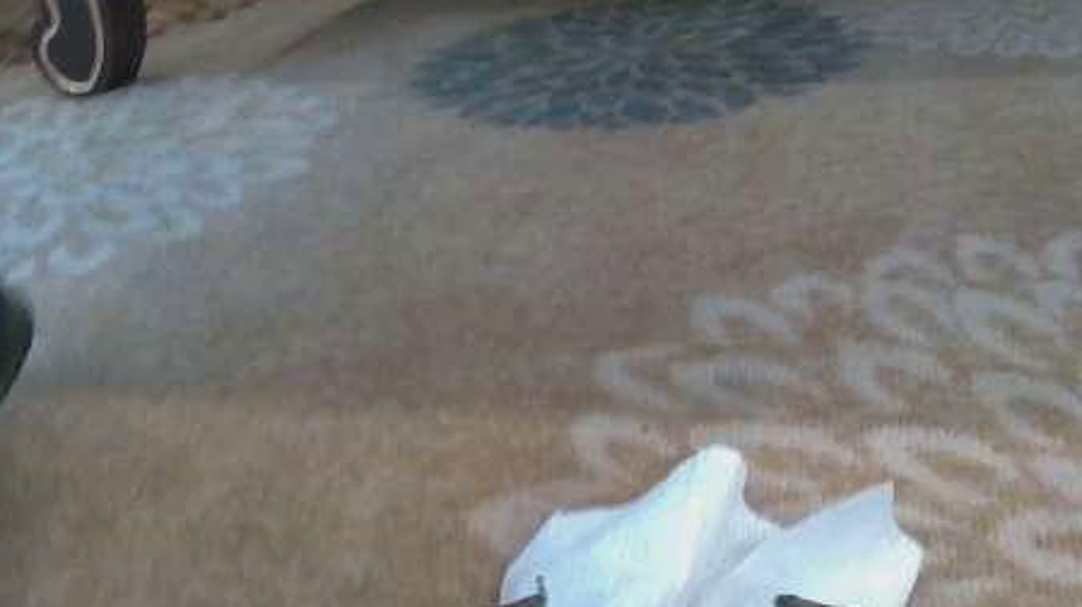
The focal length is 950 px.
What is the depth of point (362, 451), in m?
0.361
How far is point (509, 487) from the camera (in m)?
0.336
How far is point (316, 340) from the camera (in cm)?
43.6
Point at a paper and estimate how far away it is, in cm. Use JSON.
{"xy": [663, 584], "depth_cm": 25.8}
